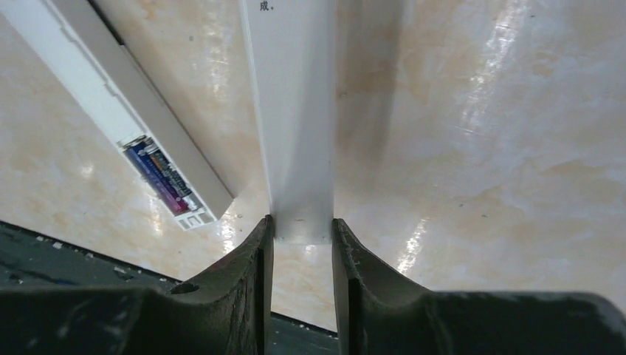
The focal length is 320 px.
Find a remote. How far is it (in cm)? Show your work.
Pixel: (111, 89)
Edge pixels: (95, 123), (148, 78)
Span in pixels = √((148 - 95)² + (123 - 78)²) = 70 px
Actual span ≈ 3.5 cm
Depth = focal length × actual span / span in pixels = 320 × 3.5 / 70 = 16.0 cm
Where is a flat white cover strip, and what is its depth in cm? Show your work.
Pixel: (295, 110)
Edge pixels: (258, 122), (334, 122)
Span in pixels = 334 - 258 = 76 px
Actual span ≈ 2.8 cm
Depth = focal length × actual span / span in pixels = 320 × 2.8 / 76 = 11.8 cm
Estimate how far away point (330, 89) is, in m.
0.112
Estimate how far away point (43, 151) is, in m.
0.220
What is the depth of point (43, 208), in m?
0.260
